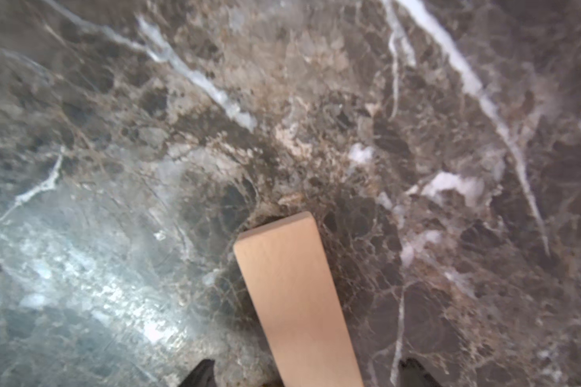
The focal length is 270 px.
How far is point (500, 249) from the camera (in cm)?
11.6
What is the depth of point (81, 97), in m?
0.089
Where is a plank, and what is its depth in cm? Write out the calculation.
Location: (282, 261)
Endpoints: (269, 345), (343, 319)
Size in the image = sqrt((343 - 269)^2 + (345 - 319)^2) = 78 px
Real size: about 2.8 cm
Distance = focal length * real size / size in the image = 270 * 2.8 / 78 = 9.7 cm
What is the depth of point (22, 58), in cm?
8.5
